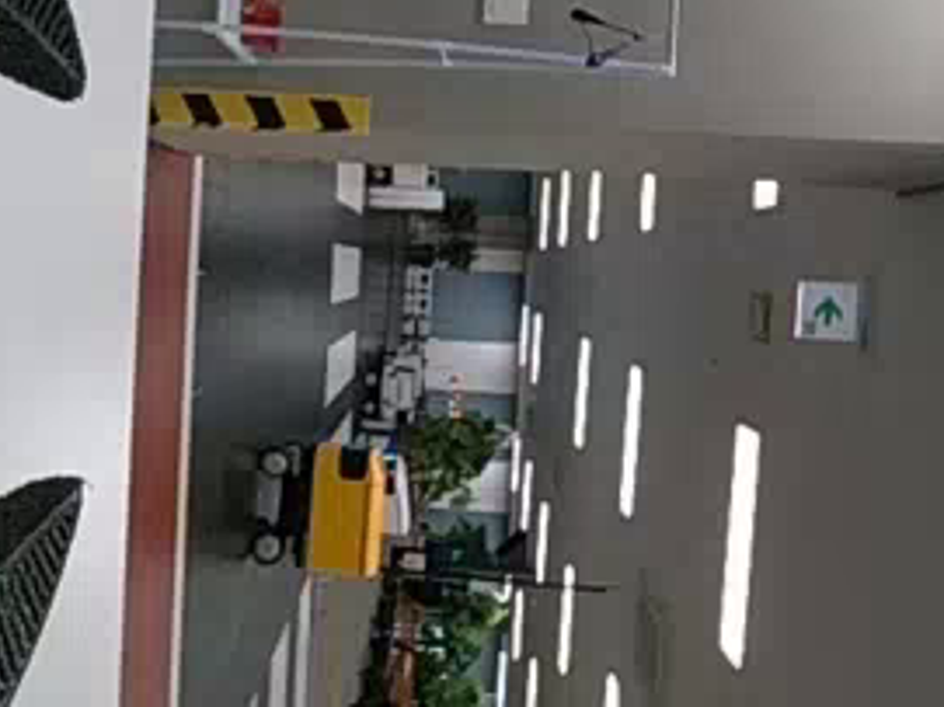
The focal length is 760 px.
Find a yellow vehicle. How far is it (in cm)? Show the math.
Position in the image: (325, 482)
Opposite edges: (315, 570), (326, 442)
Size in the image = sqrt((326 - 315)**2 + (570 - 442)**2) = 128 px
True size ~ 73.2 cm
Distance from the camera = focal length * true size / size in the image = 760 * 73.2 / 128 = 434.6 cm
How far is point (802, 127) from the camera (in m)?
2.011
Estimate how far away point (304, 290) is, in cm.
578.4
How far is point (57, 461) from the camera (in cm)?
50.2
